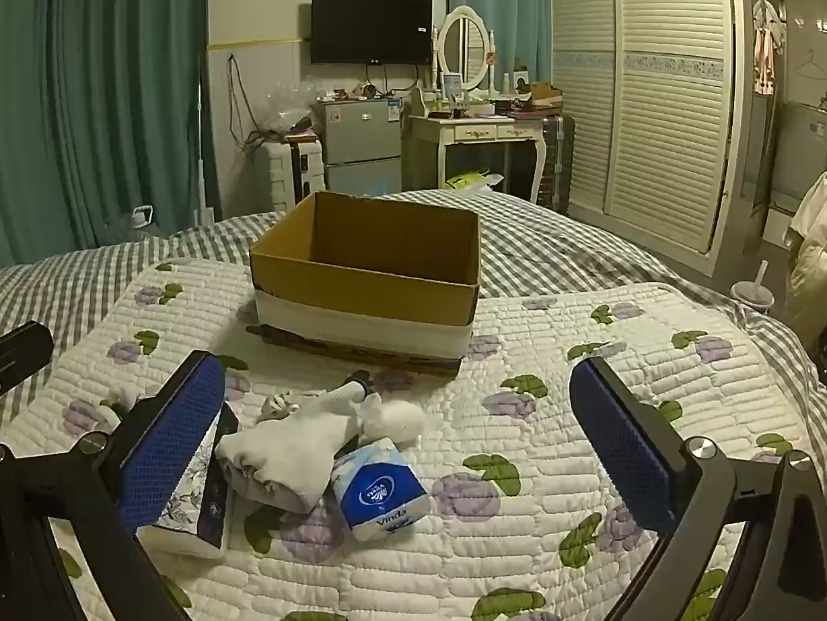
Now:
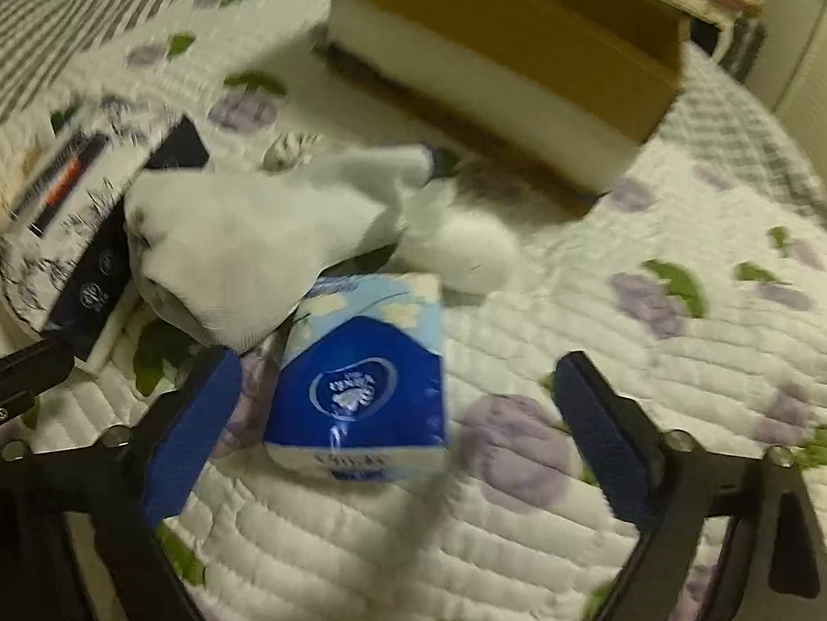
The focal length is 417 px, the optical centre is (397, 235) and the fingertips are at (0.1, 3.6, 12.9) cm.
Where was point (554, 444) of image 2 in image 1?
[484, 487]
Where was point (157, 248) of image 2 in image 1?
[264, 467]
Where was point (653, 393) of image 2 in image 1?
[530, 444]
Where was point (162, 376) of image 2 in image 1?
[271, 538]
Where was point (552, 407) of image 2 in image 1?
[474, 472]
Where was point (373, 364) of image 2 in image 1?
[381, 480]
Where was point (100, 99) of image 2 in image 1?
[135, 398]
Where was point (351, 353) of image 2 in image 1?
[369, 480]
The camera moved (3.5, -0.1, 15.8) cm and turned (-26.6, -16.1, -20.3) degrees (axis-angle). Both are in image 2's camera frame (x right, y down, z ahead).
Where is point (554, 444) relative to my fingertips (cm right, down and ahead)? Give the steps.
Match in image 1: (484, 487)
Lens distortion: too large to triangulate
Depth ≈ 13.1 cm
Right of the camera ≈ 5.7 cm
Down from the camera ≈ 7.7 cm
From the fingertips = (right, down, depth) - fingertips = (5.7, 7.7, 13.1) - (0.1, 3.6, 12.9) = (5.6, 4.1, 0.2) cm
Between the fingers? no
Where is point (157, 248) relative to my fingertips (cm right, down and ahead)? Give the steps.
Match in image 1: (264, 467)
Lens distortion: too large to triangulate
Depth ≈ 11.1 cm
Right of the camera ≈ -7.3 cm
Down from the camera ≈ 0.4 cm
From the fingertips = (right, down, depth) - fingertips = (-7.3, 0.4, 11.1) - (0.1, 3.6, 12.9) = (-7.4, -3.2, -1.8) cm
Between the fingers? no
